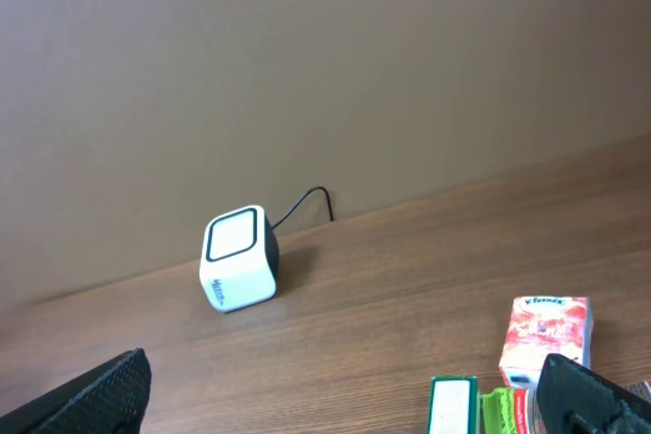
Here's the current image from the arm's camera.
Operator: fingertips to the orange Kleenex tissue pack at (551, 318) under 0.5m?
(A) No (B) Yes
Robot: B
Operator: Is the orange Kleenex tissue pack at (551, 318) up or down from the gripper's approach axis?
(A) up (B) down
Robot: B
